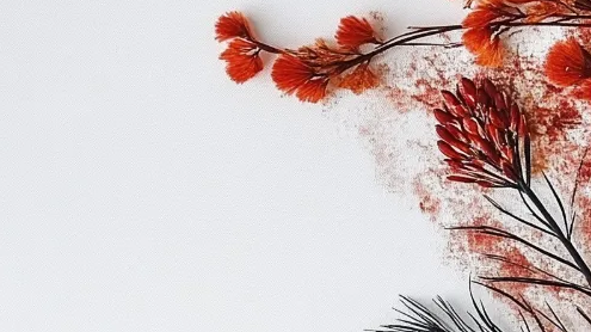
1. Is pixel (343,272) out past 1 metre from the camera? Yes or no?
no
